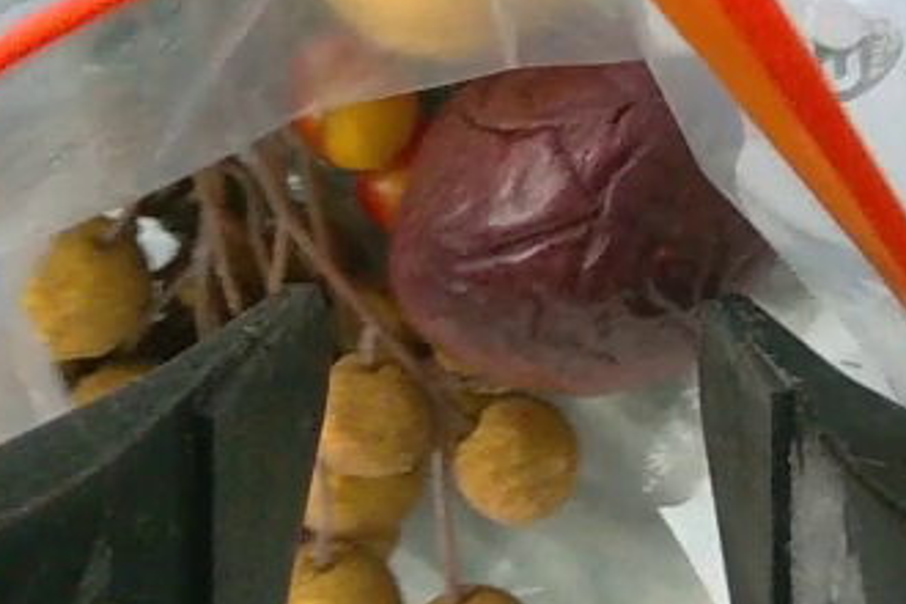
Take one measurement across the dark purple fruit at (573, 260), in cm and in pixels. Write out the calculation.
Real size ≈ 5.6 cm
Edge pixels: (458, 89), (656, 383)
Size in pixels = √((656 − 458)² + (383 − 89)²) = 354 px
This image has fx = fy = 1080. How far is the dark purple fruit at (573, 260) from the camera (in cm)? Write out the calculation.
Distance = focal length × real size / size in pixels = 1080 × 5.6 / 354 = 17.1 cm
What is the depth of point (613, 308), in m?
0.159
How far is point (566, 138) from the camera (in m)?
0.158
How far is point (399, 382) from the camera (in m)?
0.191
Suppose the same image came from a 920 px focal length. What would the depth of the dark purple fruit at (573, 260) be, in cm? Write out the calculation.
Distance = focal length × real size / size in pixels = 920 × 5.6 / 354 = 14.6 cm
